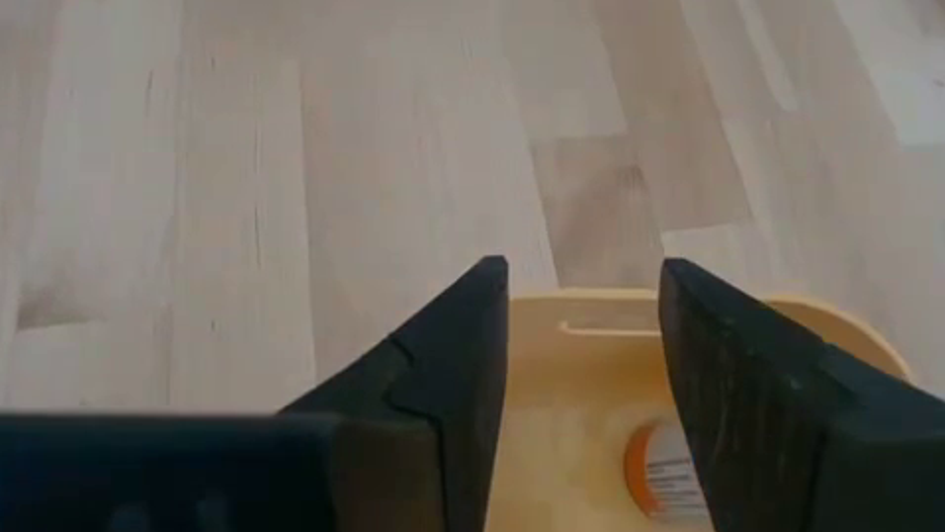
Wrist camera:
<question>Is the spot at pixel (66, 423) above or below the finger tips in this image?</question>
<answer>below</answer>
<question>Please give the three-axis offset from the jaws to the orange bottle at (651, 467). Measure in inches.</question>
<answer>right by 1.3 inches / down by 4.2 inches / forward by 2.9 inches</answer>
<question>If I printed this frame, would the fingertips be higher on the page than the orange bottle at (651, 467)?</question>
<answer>yes</answer>
